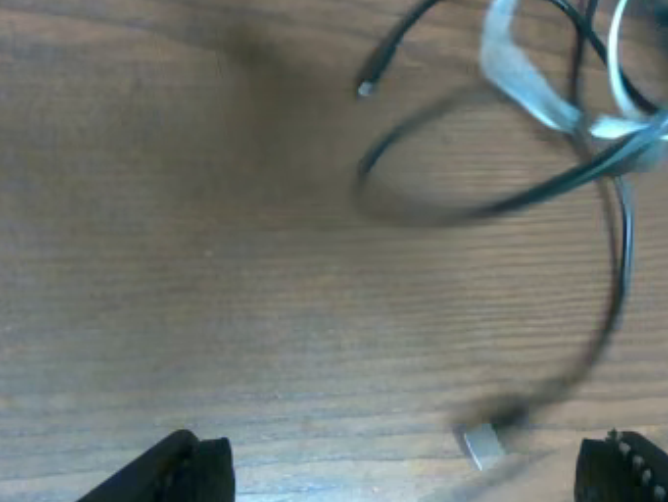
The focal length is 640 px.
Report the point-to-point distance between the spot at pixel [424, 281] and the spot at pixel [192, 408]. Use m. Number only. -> 0.106
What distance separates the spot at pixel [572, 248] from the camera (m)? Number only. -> 0.292
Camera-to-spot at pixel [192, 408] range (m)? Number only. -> 0.248
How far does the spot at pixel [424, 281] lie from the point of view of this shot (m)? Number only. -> 0.275
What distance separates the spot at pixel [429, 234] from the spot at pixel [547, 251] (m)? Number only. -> 0.058
